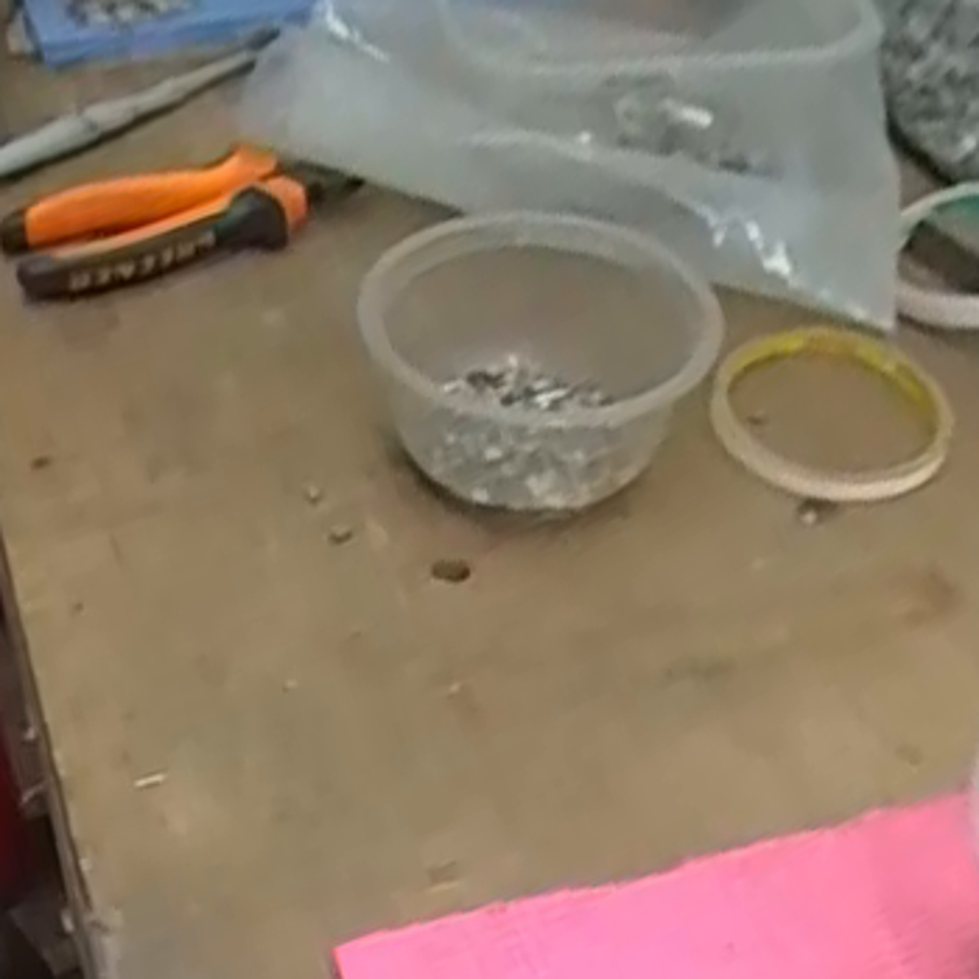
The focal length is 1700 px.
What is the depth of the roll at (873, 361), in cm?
61.3
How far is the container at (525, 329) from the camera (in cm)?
58.6
